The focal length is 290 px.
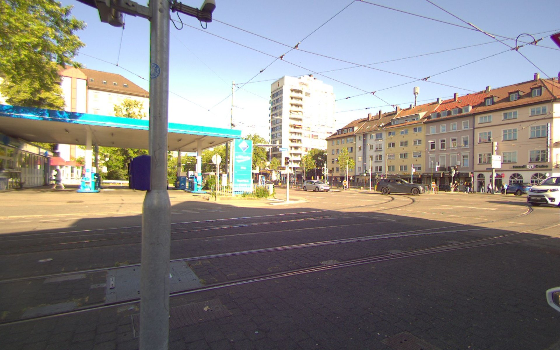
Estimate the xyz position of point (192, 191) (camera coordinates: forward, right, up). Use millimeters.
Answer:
(24596, -7647, -1168)

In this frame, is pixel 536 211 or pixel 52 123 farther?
pixel 52 123

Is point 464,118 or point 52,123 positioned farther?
point 464,118

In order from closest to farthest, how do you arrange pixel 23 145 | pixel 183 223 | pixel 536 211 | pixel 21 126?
pixel 183 223, pixel 536 211, pixel 21 126, pixel 23 145

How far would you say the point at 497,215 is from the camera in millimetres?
11288

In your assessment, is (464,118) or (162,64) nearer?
(162,64)

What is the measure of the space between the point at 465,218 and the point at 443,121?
189 ft

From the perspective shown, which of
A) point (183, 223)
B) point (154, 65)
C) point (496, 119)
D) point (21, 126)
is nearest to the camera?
point (154, 65)

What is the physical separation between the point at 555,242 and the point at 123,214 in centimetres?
1299

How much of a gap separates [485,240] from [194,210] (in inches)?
402

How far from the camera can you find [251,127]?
33194mm

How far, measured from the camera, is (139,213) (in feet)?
37.1

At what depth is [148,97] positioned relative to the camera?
158 cm

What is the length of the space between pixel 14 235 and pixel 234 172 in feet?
44.6

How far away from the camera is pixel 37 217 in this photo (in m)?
10.1

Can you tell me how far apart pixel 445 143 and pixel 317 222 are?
199ft

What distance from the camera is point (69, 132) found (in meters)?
24.3

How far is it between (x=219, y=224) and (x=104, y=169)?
51.6 metres

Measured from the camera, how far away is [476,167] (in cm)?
5415

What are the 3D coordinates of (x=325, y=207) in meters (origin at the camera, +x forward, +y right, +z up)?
(13.58, 2.08, -1.37)

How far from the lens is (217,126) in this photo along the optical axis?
23210mm

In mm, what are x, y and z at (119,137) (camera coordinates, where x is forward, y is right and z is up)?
(26795, -15147, 3576)

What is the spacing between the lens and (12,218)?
9.61m
